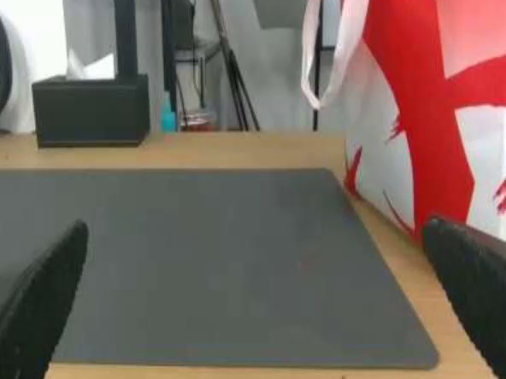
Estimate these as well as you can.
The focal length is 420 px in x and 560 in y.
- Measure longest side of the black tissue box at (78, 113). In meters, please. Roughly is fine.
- Maybe 0.21 m.
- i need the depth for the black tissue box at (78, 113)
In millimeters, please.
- Its depth is about 792 mm.
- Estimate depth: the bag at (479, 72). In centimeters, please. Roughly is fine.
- 32 cm from the camera.
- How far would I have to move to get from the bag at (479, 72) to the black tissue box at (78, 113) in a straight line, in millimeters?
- Roughly 668 mm.
